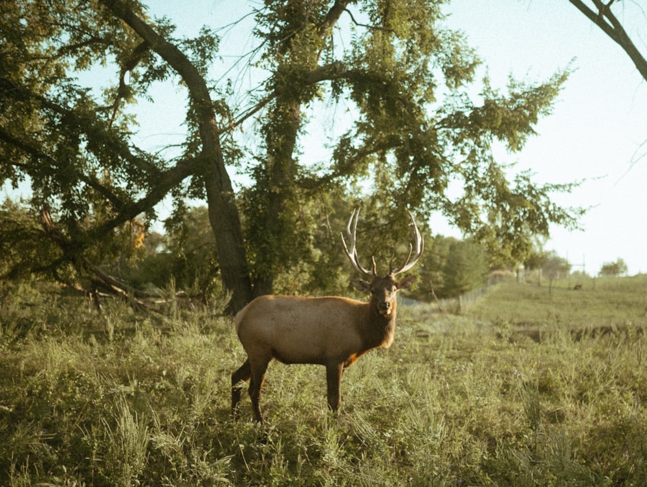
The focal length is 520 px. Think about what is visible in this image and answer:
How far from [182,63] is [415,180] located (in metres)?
5.92

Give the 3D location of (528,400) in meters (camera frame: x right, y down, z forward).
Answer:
(1.92, 1.47, 4.91)

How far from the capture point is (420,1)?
13.0m

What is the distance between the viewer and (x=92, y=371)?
22.5 ft

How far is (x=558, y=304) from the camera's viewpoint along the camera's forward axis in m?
36.0

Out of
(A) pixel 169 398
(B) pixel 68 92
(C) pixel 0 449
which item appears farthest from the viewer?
(B) pixel 68 92

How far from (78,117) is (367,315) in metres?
7.51

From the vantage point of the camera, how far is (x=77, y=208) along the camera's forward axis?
10594 mm

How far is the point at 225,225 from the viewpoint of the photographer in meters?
11.8

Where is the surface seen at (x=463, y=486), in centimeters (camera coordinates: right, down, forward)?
(125, 216, 468)

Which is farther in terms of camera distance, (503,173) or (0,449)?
(503,173)

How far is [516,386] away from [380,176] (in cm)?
743

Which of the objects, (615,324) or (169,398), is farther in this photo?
(615,324)

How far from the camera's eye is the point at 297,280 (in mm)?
12469

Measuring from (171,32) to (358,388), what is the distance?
9.80 meters

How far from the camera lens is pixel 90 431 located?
18.0ft

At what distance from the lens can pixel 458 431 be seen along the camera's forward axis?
18.0ft

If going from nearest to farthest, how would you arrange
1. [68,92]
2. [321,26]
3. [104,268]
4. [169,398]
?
[169,398] < [68,92] < [321,26] < [104,268]

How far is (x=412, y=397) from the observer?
19.7 ft

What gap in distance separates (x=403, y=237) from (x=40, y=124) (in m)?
8.82

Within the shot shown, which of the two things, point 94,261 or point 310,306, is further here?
point 94,261

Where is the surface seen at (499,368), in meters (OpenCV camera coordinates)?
(2.91, 2.06, 8.65)

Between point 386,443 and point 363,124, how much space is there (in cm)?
816
